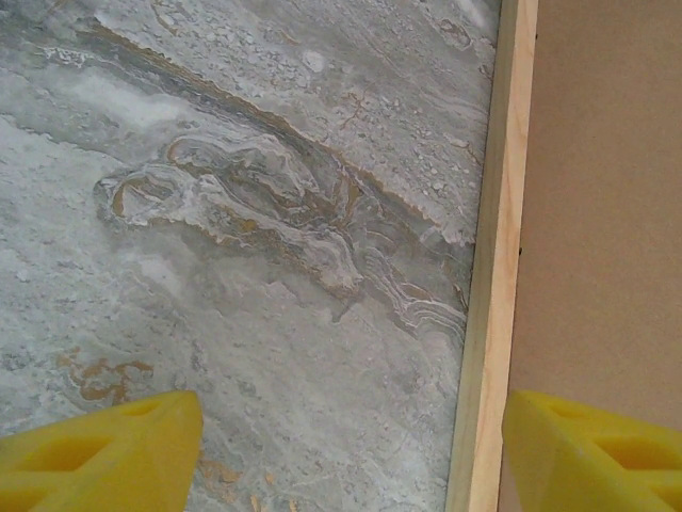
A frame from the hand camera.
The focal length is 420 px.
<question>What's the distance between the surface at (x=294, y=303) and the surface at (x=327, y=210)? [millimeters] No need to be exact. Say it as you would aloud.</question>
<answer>forty-one millimetres</answer>
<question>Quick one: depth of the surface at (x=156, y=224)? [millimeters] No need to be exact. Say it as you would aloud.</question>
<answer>one hundred forty-three millimetres</answer>
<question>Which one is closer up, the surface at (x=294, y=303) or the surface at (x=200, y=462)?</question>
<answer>the surface at (x=200, y=462)</answer>
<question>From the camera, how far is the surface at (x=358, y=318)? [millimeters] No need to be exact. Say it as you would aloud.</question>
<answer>one hundred seventy millimetres</answer>
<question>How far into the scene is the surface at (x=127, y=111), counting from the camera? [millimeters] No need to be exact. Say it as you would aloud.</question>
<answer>one hundred forty-five millimetres</answer>
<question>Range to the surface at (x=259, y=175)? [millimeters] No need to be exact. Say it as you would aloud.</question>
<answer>one hundred sixty-two millimetres</answer>
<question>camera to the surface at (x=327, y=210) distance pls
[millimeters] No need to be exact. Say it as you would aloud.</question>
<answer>one hundred seventy-two millimetres</answer>
